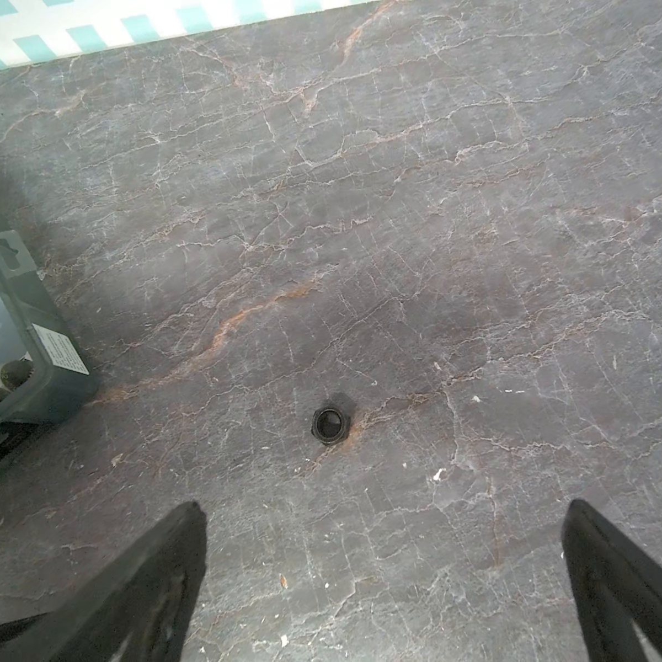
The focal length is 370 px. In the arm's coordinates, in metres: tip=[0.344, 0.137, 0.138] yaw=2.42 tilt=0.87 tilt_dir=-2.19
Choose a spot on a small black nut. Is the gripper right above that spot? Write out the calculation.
Small black nut: pixel (329, 419)
Going straight down, the gripper lands at: (407, 503)
Error right in the picture ≈ -0.045 m
Error up in the picture ≈ 0.044 m
Picture right, in the arm's axes = (cos(yaw), sin(yaw)) = (cos(2.42), sin(2.42)) = (-0.751, 0.661)
Picture up, in the arm's axes = (-sin(yaw), cos(yaw)) = (-0.661, -0.751)
Move = error right · picture right + error up · picture up = -0.045 · (-0.751, 0.661) + 0.044 · (-0.661, -0.751) = (0.005, -0.063) m
Goal = tip + move = (0.344, 0.137) + (0.005, -0.063) = (0.349, 0.074) m
Distance to move = √(0.005² + (-0.063)²) = 0.063 m
Lined up (within 0.02 m)? 0.063 ≥ 0.02, so no
